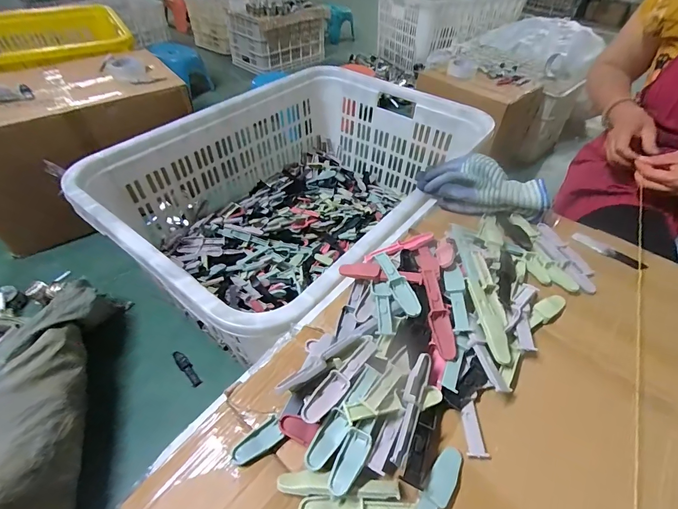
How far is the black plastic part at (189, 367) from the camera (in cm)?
79.8
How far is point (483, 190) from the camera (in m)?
0.535
